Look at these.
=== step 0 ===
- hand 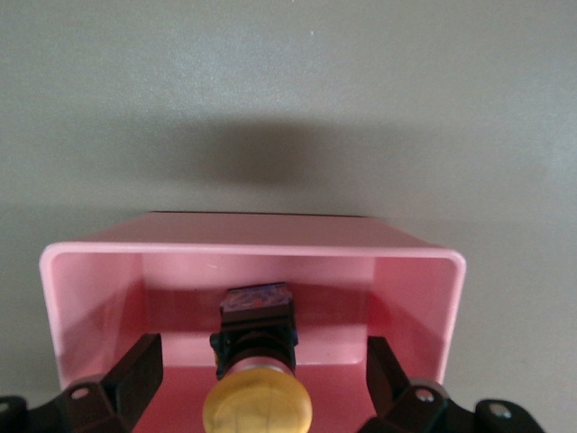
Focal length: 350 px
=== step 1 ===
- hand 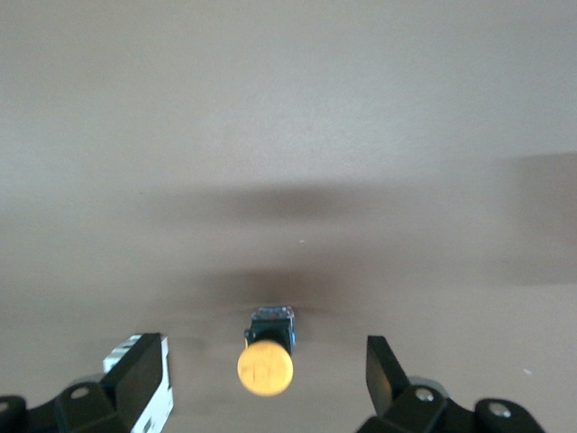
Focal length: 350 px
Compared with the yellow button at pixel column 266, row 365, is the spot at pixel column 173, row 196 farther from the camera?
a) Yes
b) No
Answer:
a)
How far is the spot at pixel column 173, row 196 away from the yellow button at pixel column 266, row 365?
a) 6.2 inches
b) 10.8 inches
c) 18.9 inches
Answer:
a)
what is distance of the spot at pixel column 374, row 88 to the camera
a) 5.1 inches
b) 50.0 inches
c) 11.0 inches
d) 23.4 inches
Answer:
c)
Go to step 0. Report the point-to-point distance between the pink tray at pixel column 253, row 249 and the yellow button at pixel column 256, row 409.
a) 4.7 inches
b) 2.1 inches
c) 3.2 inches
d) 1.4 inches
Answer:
b)
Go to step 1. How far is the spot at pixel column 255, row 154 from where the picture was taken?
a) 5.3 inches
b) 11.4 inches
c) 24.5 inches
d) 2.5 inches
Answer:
b)
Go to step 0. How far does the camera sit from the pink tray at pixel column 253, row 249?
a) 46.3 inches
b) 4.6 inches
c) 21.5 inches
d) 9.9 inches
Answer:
b)
